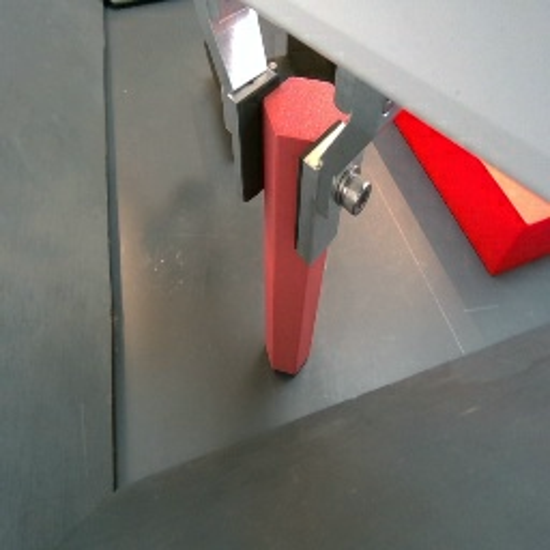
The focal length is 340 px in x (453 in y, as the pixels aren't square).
Input: ok so the point at (377, 164) and the point at (299, 503), which one is further away from the camera in this shot
Output: The point at (377, 164).
Input: If you stretched a string from the point at (110, 205) straight to the point at (325, 114), how long would it be?
Output: 25.2 centimeters.
Input: Looking at this photo, what's the depth of the point at (93, 482)?
Output: 19.5 centimeters.
Input: Does the point at (110, 205) fall at a range of less than 10 centimeters from the camera? (yes/no)
Output: No.
Input: Is the point at (160, 151) nearer to the point the photo was taken from than the point at (325, 114)? (yes/no)
Output: No.
Input: Distance of the point at (327, 215) relative to the point at (93, 482)?
Output: 17.8 centimeters.
Input: Can you measure the point at (160, 151) to the point at (377, 164)?
Output: 22.3 centimeters.
